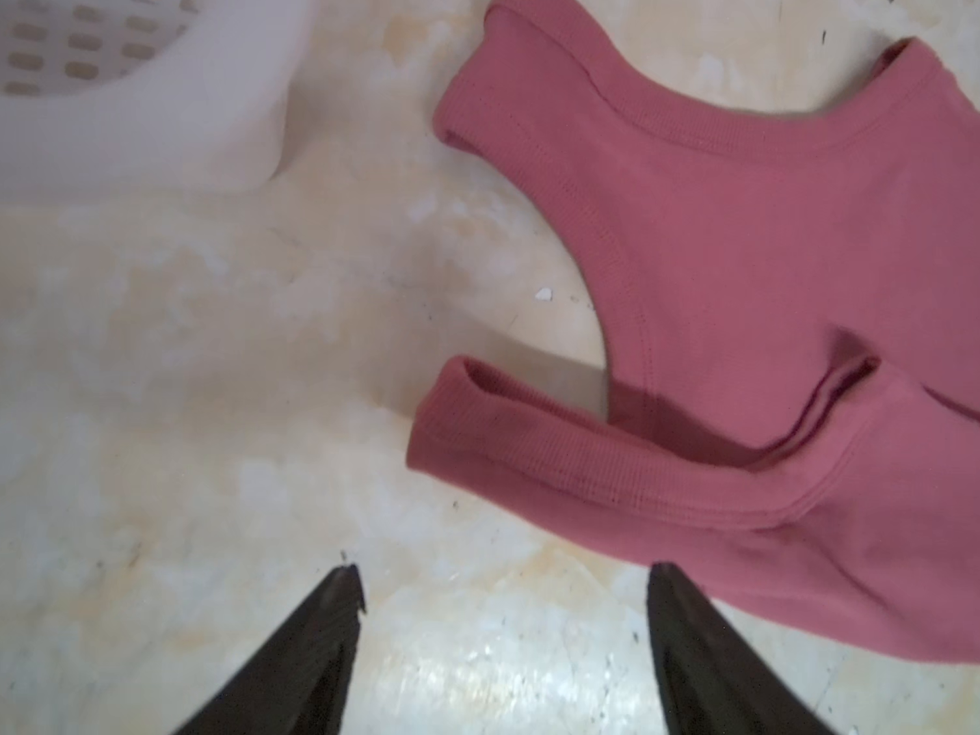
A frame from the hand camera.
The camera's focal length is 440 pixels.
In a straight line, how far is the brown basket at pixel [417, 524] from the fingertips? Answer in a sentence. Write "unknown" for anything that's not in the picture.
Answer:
unknown
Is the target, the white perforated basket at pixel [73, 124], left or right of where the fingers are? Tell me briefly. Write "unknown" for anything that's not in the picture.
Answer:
From what I can see, left.
